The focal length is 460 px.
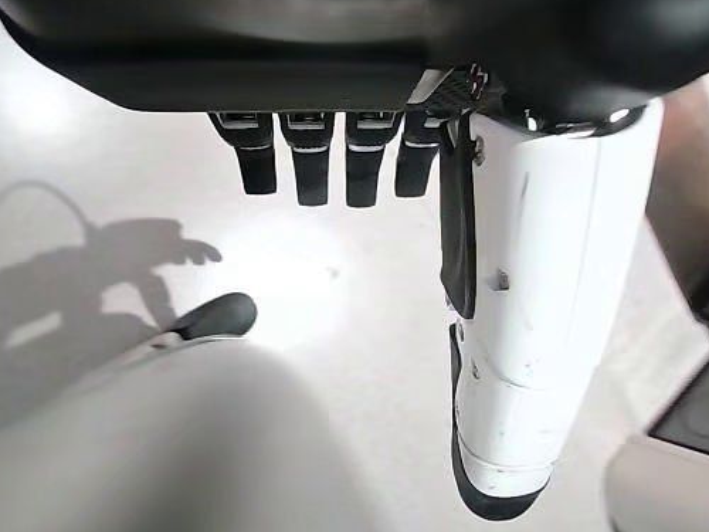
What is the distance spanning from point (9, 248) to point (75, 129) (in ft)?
0.417

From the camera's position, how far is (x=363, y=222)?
1.850 ft

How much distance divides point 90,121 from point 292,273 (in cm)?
25.9

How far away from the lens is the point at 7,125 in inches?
16.08

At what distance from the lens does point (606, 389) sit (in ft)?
2.491

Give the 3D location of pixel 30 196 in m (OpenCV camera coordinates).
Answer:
(-0.304, -0.065, 0.419)

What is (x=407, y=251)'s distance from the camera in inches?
23.17

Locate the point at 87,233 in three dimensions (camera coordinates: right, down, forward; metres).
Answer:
(-0.260, -0.032, 0.439)

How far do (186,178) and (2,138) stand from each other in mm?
165

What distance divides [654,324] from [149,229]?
0.835m

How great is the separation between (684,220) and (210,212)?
89.7 cm

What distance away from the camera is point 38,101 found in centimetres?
41.9

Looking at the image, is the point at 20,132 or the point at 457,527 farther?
the point at 457,527

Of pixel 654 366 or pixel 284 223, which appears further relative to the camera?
pixel 654 366

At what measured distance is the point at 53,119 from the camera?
425mm

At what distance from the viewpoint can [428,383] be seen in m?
0.601

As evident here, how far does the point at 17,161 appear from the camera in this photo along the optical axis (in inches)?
16.26

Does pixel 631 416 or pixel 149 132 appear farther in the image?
pixel 631 416

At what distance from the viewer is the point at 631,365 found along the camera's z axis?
31.22 inches

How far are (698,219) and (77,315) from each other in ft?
3.514

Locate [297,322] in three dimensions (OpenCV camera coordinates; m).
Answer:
(-0.066, 0.064, 0.529)
